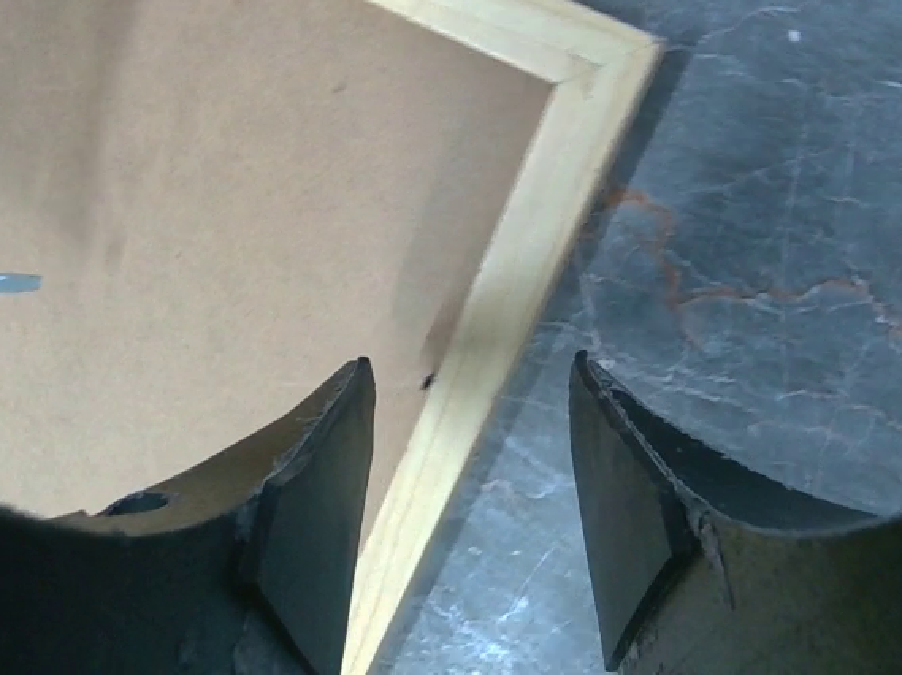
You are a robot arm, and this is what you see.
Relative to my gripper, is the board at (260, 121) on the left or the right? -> left
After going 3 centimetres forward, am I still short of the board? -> yes
